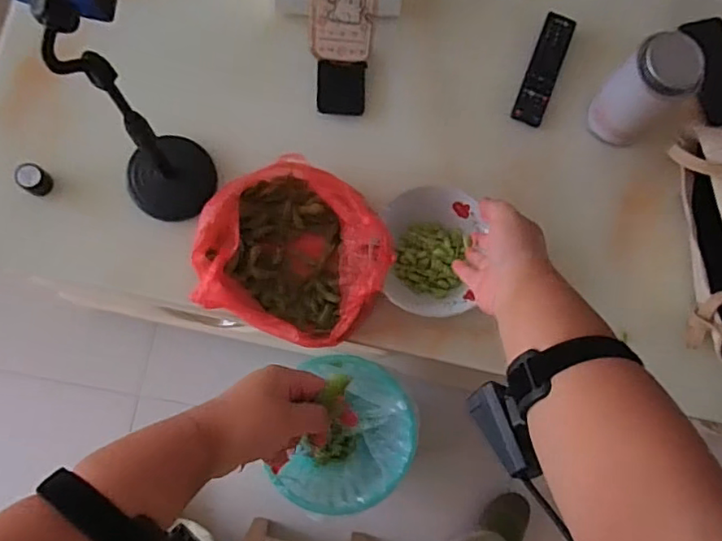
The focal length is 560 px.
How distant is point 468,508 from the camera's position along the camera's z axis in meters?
1.10

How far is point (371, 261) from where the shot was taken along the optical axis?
69.9 centimetres

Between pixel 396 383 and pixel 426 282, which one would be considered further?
pixel 396 383

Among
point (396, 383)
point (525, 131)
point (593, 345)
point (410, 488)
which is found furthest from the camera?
point (410, 488)

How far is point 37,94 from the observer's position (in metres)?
0.77

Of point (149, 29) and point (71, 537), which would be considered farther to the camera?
point (149, 29)

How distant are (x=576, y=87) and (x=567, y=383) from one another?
2.126 ft

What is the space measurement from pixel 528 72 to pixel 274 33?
0.36m

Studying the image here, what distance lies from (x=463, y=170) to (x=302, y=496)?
580 millimetres

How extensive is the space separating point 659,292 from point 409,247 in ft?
1.17

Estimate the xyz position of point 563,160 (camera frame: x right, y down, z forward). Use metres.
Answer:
(0.291, -0.153, 0.808)

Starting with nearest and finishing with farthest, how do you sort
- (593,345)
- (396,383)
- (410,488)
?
1. (593,345)
2. (396,383)
3. (410,488)

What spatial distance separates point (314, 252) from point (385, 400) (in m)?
0.34

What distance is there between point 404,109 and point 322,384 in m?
0.52

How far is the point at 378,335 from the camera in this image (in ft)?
2.56

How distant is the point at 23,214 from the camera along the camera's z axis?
781mm

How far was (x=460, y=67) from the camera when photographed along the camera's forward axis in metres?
0.84

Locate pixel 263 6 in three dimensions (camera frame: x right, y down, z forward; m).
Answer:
(-0.126, -0.343, 0.792)

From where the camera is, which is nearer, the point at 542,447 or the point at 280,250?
the point at 542,447

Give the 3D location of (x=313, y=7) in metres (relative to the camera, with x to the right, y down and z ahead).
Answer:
(-0.055, -0.310, 0.715)

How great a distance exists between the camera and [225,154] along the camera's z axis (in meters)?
0.77

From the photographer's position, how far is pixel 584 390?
31.6 cm

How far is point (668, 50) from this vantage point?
69.6 centimetres
